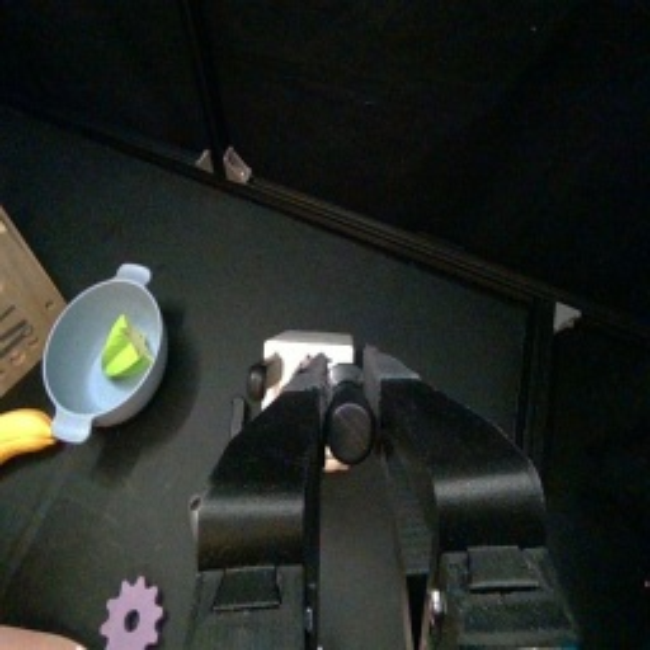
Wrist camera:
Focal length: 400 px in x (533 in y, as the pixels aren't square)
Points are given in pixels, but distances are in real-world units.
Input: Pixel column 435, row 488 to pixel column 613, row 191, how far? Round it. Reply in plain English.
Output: I'd say 0.38 meters.
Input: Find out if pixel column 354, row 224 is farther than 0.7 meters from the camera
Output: no
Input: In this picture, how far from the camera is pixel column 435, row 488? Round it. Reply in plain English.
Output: It's 0.07 meters away.
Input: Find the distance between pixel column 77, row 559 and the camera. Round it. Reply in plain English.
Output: It's roughly 0.38 meters from the lens.
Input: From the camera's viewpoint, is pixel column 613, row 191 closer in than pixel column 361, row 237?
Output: yes
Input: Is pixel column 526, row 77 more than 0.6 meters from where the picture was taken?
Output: no
